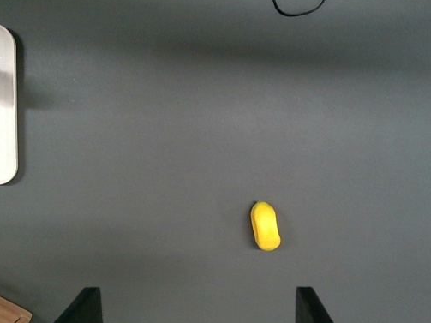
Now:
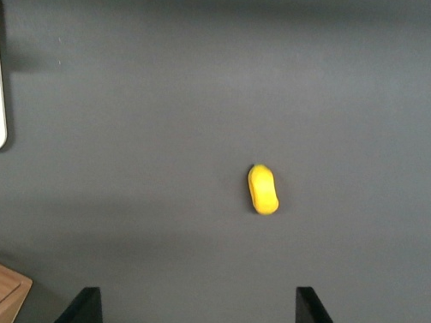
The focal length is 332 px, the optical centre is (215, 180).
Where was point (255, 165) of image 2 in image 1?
[258, 202]
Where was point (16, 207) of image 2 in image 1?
[21, 239]
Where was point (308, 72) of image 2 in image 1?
[309, 114]
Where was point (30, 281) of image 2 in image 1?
[29, 314]
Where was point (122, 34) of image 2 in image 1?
[134, 76]
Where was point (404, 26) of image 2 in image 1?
[398, 74]
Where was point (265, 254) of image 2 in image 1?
[266, 290]
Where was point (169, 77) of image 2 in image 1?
[176, 117]
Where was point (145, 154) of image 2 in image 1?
[151, 189]
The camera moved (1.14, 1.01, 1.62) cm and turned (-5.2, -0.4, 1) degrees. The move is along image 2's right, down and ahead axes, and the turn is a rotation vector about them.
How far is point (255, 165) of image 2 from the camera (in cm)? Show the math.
Match in image 1: (258, 202)
Lens distortion: small
With the camera's turn undone = (258, 202) rotated by (5.2, 0.4, -1) degrees = (260, 171)
Parallax in y = 171 - 165 = 6 px, too small to triangulate
Depth by eye ≈ 58.3 cm
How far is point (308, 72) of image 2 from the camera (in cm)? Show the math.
Match in image 1: (309, 114)
Lens distortion: small
With the camera's turn undone = (309, 114) rotated by (5.2, 0.4, -1) degrees = (312, 80)
Parallax in y = 80 - 72 = 8 px, too small to triangulate
Depth by eye ≈ 55.3 cm
